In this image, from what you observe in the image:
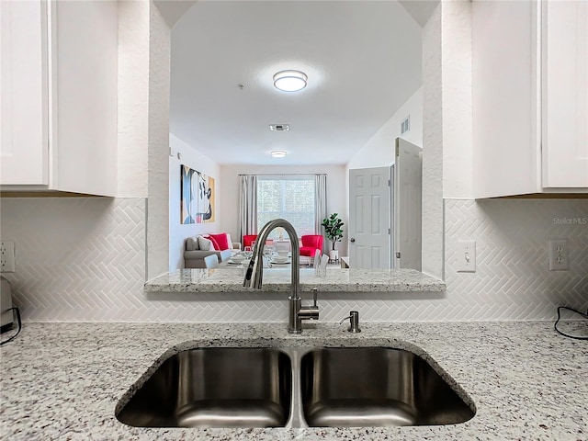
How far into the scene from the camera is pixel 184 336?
1.05 metres

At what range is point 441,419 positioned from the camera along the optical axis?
850mm

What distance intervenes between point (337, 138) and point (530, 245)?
470 centimetres

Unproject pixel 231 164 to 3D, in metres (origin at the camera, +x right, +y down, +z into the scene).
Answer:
(-1.61, -1.45, 8.61)

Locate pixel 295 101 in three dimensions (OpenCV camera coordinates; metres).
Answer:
(0.02, -1.39, 3.87)

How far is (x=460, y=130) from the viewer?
121cm

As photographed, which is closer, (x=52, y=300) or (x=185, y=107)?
(x=52, y=300)

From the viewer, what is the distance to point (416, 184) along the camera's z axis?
2.75 metres

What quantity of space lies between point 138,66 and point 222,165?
7623mm

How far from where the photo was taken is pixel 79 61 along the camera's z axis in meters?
0.97

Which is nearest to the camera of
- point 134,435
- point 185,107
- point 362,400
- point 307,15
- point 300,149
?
point 134,435

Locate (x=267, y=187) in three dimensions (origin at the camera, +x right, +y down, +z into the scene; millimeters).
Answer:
(-691, -860, 8719)

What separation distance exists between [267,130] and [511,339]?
458 centimetres

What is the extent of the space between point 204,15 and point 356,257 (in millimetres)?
3768

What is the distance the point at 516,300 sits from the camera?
3.92ft

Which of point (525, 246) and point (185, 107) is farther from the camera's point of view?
point (185, 107)

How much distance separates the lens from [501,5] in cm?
102

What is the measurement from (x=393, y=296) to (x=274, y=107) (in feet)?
11.1

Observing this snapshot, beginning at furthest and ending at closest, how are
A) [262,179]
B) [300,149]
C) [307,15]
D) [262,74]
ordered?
[262,179] > [300,149] > [262,74] > [307,15]

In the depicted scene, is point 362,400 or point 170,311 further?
point 170,311

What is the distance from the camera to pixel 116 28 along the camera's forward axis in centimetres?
118

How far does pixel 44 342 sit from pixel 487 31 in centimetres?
172

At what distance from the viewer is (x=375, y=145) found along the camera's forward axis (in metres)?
5.39
